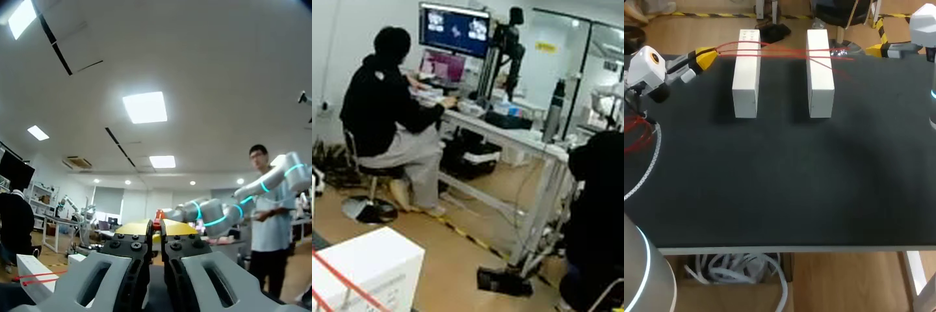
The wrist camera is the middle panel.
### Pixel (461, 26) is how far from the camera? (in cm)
It's 240.1 centimetres away.

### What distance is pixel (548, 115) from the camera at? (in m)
1.825 metres, roughly.

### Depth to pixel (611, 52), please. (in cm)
551.7 centimetres from the camera.

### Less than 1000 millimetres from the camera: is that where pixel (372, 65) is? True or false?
False.

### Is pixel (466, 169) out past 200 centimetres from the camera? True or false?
True.

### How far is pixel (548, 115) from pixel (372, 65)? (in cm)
Around 101.2 centimetres.

